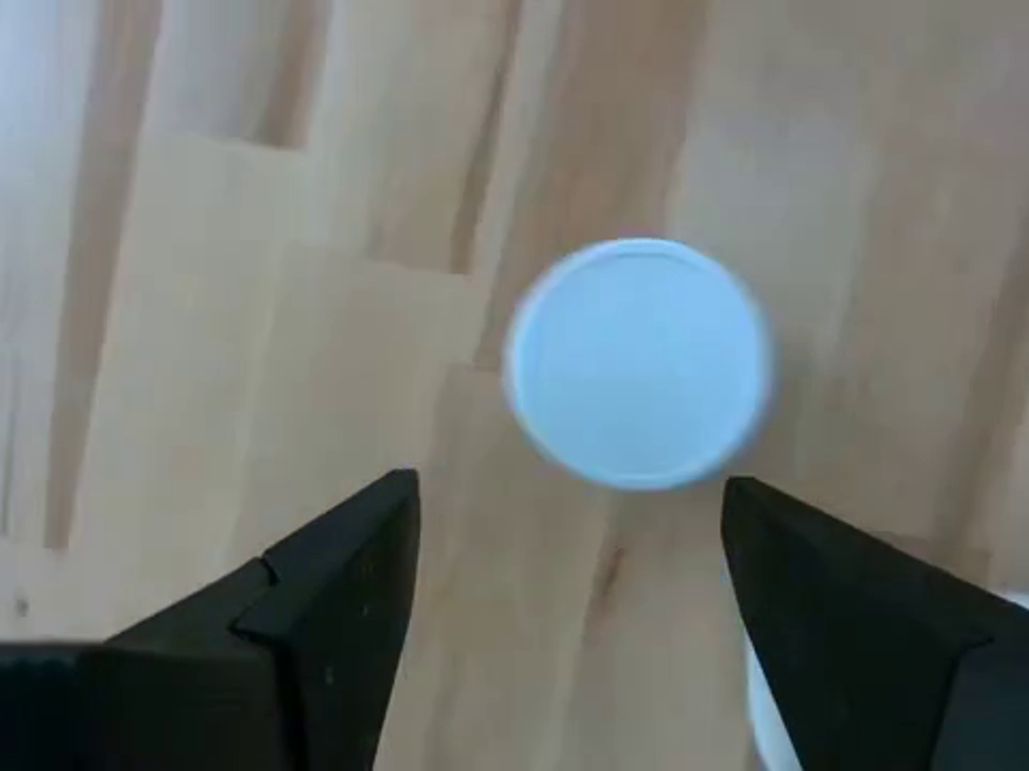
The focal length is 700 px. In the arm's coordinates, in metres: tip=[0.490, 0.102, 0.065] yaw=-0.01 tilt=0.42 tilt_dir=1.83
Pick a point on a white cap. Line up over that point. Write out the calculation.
White cap: at (639, 341)
Where the gripper would land: (592, 485)
Error right in the image ≈ 0.008 m
Error up in the image ≈ 0.025 m
Image right, in the arm's axes = (cos(yaw), sin(yaw)) = (cos(-0.01), sin(-0.01)) = (1.000, -0.010)
Image up, in the arm's axes = (-sin(yaw), cos(yaw)) = (0.010, 1.000)
Move = error right × image right + error up × image up = 0.008 × (1.000, -0.010) + 0.025 × (0.010, 1.000) = (0.008, 0.025) m
Target = tip + move = (0.490, 0.102) + (0.008, 0.025) = (0.498, 0.127) m
Distance to move = √(0.008² + 0.025²) = 0.026 m
Already lined up (within 0.02 m)? 0.026 ≥ 0.02, so no
